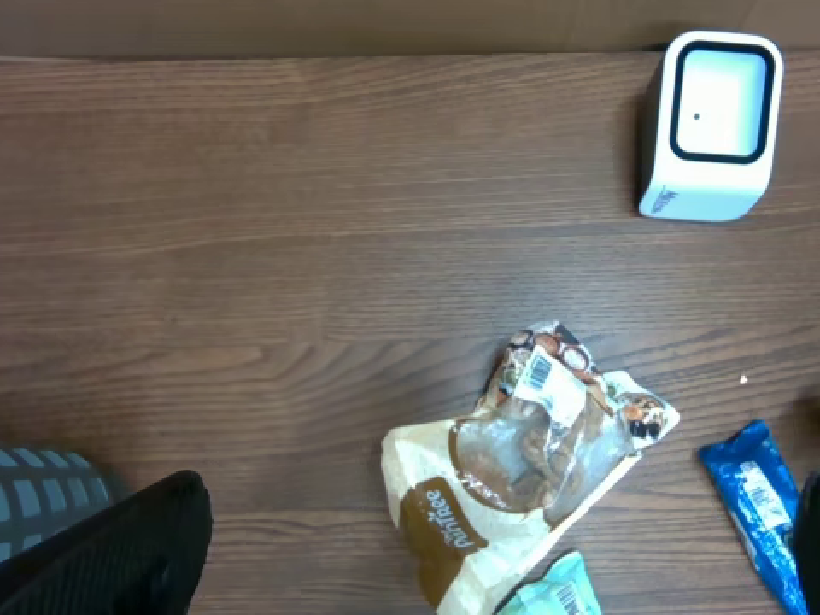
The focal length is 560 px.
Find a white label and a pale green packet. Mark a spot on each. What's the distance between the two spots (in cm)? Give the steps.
White label: pixel (762, 496), depth ≈ 40.1 cm
Pale green packet: pixel (550, 591), depth ≈ 38.5 cm
Difference in the image plane ≈ 16.7 cm
Depth difference = 40.1 − 38.5 = 1.6 cm
Distance = √(difference in the image plane² + depth difference²) = √(16.7² + 1.6²) = 16.8 cm
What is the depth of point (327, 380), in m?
0.427
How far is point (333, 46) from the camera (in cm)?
48.0
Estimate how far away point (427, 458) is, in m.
0.371
